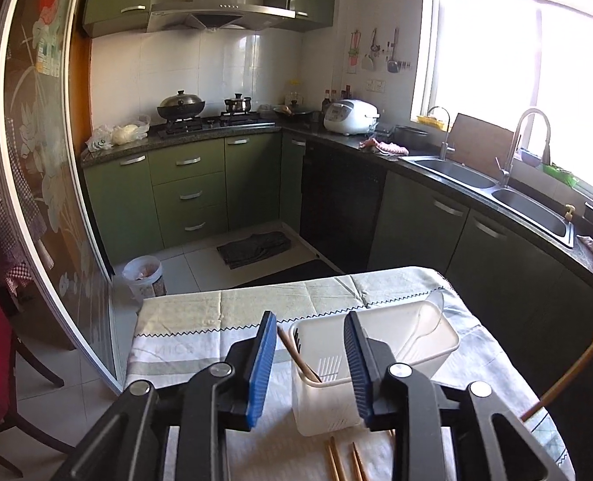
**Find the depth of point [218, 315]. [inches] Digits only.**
16.3

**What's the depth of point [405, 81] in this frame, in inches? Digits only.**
54.4

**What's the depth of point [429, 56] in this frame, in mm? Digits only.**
1248

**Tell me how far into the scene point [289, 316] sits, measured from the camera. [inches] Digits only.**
16.6

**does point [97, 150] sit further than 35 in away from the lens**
yes

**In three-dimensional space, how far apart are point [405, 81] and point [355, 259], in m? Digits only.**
1.172

